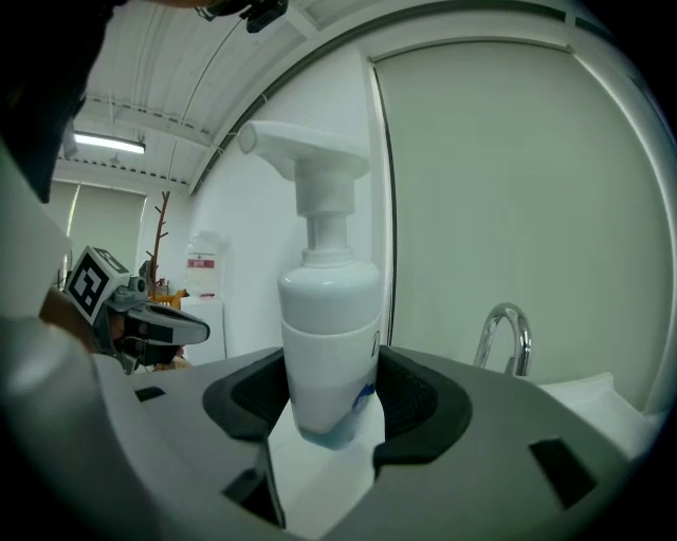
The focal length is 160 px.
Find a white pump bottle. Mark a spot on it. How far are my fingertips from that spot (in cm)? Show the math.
Where the fingertips would meet: pixel (328, 342), depth ~ 10.7 cm
White pump bottle: pixel (330, 297), depth ~ 5.7 cm
Ahead = object depth - fingertip depth = 5.7 - 10.7 = -5.0 cm
Right of the fingertips ~ 0.4 cm
Down from the fingertips ~ -4.2 cm
Straight-line distance = sqrt(ahead**2 + right**2 + down**2) = sqrt((-5.0)**2 + 0.4**2 + (-4.2)**2) = 6.5 cm
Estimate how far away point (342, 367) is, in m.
0.061
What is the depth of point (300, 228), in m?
0.578
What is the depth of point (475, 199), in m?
0.389
